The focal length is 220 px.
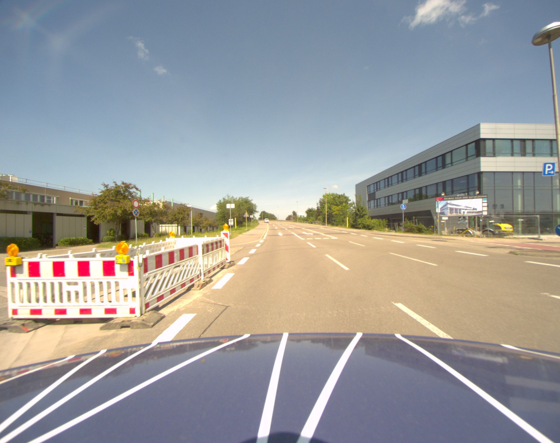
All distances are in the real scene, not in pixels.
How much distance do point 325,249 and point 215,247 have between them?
749 centimetres

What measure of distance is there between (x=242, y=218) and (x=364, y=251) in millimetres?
38854

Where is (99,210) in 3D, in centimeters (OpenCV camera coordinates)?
(-1387, -83, 1726)

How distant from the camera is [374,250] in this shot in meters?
11.9

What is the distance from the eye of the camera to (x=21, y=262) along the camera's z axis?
11.0 m

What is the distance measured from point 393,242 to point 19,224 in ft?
90.3

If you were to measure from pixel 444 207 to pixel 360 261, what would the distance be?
62.9 feet

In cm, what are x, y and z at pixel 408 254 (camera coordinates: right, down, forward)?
(630, 161, 1049)

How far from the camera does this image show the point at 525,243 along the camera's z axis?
16237mm

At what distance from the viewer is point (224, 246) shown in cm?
781

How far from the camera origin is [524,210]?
27892mm

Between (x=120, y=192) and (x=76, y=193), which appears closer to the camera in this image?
(x=120, y=192)

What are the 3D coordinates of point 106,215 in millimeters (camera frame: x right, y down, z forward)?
(-13354, -482, 17254)

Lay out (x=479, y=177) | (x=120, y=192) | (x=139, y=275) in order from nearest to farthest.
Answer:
(x=139, y=275) → (x=120, y=192) → (x=479, y=177)

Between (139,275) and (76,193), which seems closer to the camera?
(139,275)

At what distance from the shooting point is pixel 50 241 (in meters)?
21.0

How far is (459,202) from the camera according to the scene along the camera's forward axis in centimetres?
2114

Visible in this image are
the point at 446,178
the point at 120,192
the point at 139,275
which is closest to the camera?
the point at 139,275

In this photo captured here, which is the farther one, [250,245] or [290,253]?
[250,245]

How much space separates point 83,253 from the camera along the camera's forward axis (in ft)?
44.3

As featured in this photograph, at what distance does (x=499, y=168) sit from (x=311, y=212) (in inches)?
2014

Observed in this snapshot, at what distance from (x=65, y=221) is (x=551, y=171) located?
33.2 m

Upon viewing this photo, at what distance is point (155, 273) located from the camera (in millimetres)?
4116
